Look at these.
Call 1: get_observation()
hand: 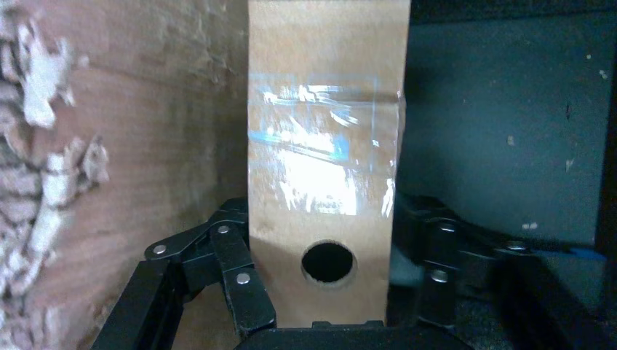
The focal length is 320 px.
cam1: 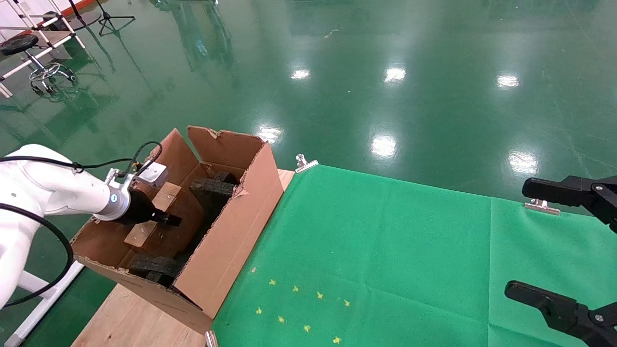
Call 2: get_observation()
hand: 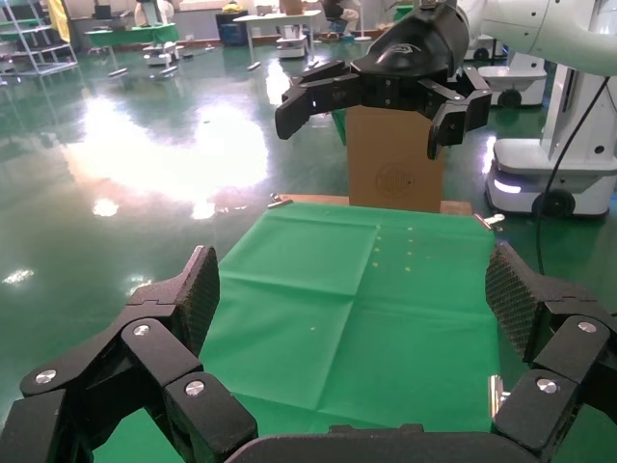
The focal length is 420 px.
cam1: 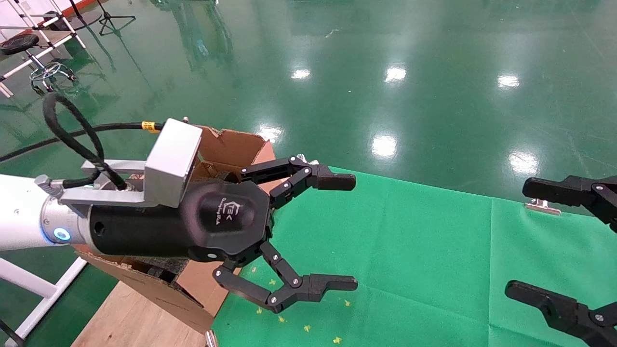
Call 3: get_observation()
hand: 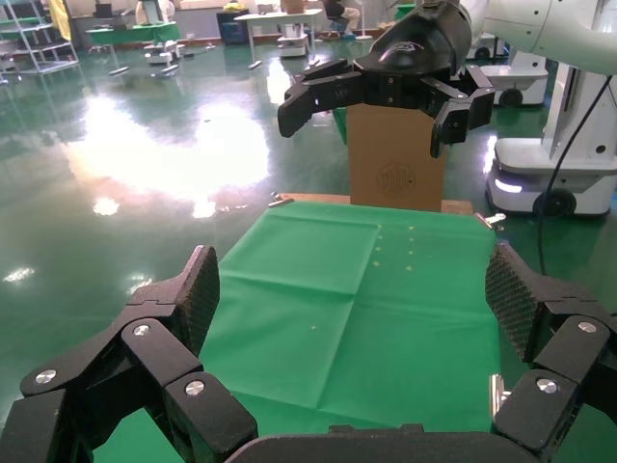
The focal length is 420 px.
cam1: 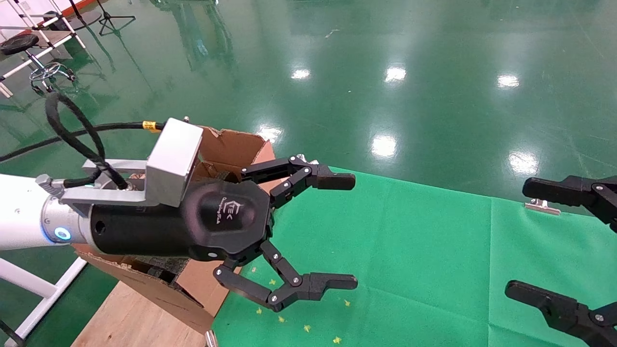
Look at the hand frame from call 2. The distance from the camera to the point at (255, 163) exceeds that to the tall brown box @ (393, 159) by 1.302 m.
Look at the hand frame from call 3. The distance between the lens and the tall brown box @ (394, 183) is 1.738 m.
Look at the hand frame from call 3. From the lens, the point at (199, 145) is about 3.276 m away.
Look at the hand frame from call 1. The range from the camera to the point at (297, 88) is 0.116 m.
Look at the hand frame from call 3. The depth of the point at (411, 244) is 0.992 m.
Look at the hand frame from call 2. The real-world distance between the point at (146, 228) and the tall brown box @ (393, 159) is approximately 1.416 m.
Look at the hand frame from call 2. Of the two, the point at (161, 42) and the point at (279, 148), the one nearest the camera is the point at (279, 148).
